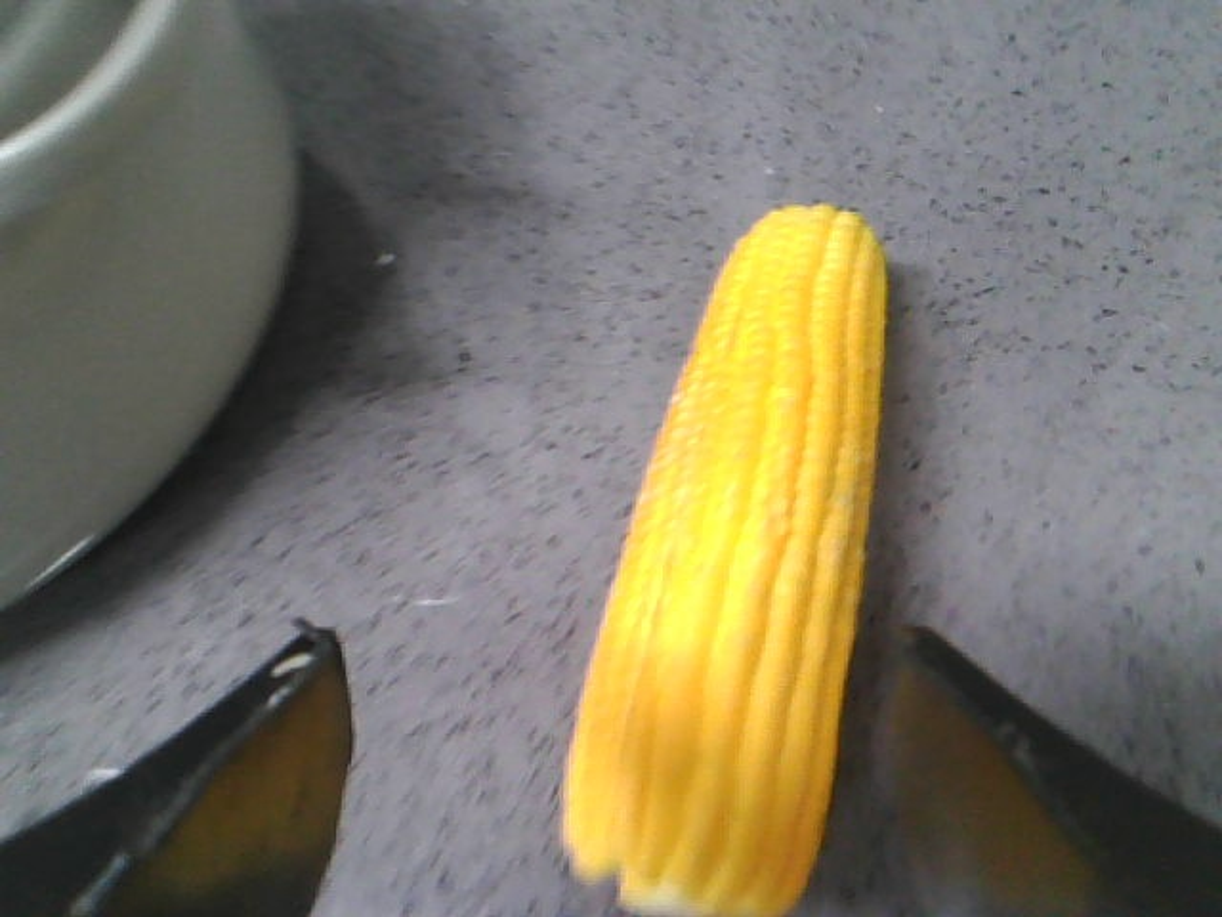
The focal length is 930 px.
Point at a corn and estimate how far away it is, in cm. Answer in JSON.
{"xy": [701, 753], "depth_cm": 16.7}
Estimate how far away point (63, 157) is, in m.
0.164
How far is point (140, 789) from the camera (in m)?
0.074
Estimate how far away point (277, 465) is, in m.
0.264
